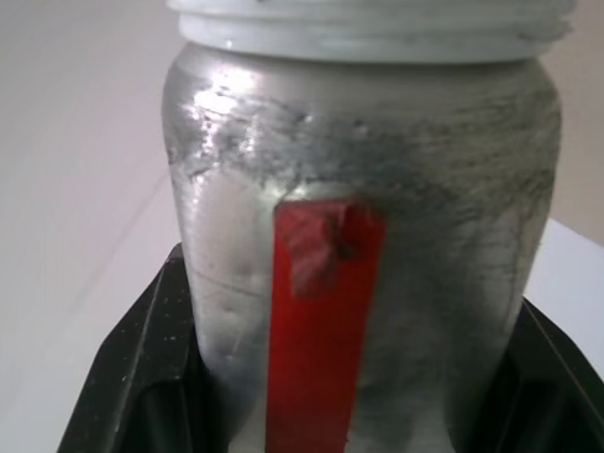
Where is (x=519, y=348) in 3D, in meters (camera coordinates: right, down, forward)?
(0.029, 0.016, 0.067)

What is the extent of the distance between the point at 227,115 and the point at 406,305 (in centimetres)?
2.9

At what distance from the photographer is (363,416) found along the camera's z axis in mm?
61

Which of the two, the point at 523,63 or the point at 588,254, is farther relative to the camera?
the point at 588,254

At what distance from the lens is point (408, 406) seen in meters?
0.06

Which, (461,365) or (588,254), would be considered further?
(588,254)

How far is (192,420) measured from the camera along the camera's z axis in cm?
6.2

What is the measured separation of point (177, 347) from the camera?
6.2 cm

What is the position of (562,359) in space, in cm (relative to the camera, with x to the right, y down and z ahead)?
(3.5, 1.8, 6.7)

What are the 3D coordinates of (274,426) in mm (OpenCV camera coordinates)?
(-3, 26, 62)

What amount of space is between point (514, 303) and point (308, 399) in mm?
28

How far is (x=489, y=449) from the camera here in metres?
0.07

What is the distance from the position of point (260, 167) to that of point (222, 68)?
12 millimetres

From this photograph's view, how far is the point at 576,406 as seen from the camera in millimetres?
61

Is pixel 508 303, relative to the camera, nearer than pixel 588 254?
Yes

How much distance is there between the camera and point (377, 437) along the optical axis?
6.4 cm

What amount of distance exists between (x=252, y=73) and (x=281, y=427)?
4.4 centimetres

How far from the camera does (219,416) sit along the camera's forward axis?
0.07 metres

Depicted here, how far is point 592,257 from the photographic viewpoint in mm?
499
